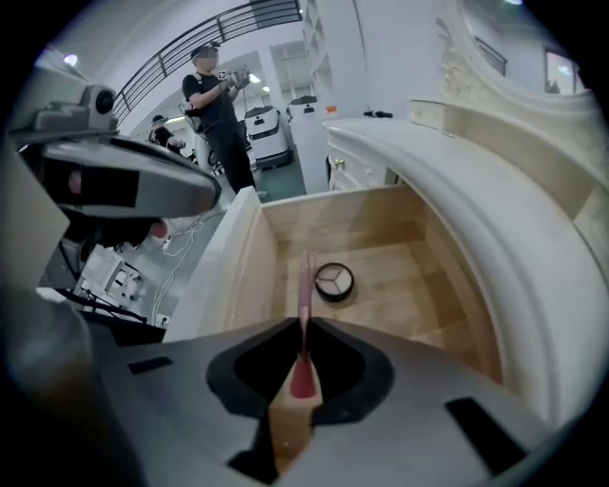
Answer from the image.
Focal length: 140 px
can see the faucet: false
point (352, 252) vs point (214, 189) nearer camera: point (214, 189)
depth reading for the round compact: 18 cm
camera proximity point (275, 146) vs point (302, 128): point (302, 128)
